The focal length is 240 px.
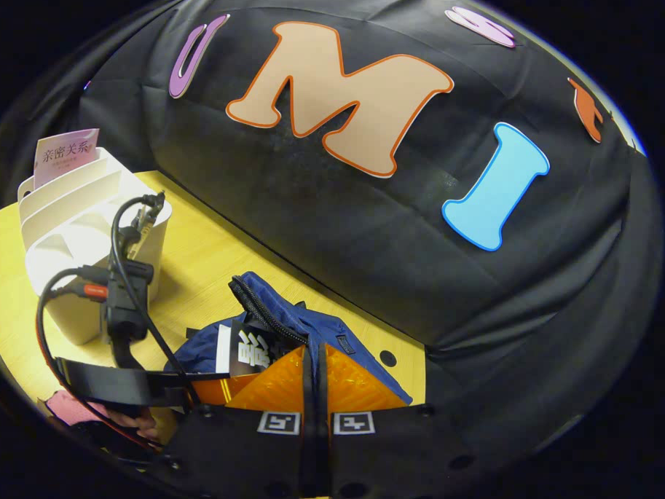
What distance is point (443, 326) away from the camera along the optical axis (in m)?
0.49

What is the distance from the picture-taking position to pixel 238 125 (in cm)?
39.8

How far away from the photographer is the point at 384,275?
1.569 feet

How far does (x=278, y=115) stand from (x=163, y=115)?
36.9cm

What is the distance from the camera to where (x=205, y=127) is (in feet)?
1.36

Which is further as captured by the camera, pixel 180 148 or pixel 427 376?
pixel 427 376

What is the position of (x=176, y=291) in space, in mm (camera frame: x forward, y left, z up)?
(354, 286, -88)

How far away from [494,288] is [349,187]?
38.1 cm

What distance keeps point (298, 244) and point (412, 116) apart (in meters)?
0.38

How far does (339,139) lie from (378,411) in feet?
1.37

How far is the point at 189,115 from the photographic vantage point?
392 millimetres

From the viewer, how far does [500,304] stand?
0.41 meters

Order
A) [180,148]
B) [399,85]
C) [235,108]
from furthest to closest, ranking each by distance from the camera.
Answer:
[180,148] > [235,108] > [399,85]

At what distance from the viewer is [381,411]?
65mm

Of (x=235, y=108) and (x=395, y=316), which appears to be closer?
(x=235, y=108)

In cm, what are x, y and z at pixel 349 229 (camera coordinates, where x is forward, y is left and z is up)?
(45.4, -3.5, 4.4)

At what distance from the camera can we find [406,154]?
1.149 feet
